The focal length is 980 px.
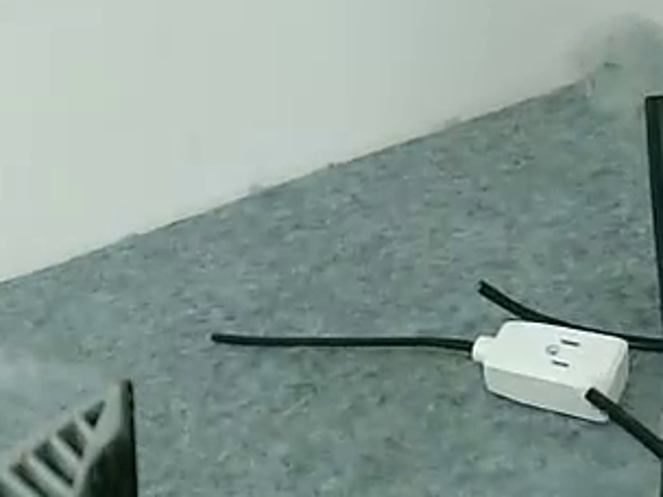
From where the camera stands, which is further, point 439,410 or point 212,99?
point 212,99

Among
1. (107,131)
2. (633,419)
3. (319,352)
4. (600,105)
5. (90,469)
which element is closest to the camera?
(90,469)

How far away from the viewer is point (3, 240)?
1.778 feet

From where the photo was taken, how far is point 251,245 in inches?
20.87

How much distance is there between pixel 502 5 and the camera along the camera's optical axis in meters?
0.57

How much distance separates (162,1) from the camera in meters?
0.51

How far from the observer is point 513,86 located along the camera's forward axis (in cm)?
60.2

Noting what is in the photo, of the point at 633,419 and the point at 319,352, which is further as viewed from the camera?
the point at 319,352

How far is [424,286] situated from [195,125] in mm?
166

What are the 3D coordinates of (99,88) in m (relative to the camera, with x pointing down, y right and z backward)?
(-0.086, -0.125, -0.519)

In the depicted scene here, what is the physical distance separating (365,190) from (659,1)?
21.4 centimetres

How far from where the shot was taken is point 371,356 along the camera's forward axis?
438mm

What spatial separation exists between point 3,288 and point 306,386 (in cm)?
21.0

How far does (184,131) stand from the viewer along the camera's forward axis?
21.54 inches

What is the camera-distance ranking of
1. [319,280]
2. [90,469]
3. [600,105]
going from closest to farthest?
[90,469]
[319,280]
[600,105]

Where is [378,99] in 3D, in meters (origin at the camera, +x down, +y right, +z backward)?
(-0.087, 0.027, -0.577)

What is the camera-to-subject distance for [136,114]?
1.749 ft

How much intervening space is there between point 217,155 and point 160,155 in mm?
33

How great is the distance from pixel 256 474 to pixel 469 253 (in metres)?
0.16

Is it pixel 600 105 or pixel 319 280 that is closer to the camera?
pixel 319 280

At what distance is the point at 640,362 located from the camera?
406 mm

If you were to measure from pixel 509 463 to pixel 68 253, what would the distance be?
0.29 metres

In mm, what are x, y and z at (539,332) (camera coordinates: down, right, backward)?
(33, 82, -401)
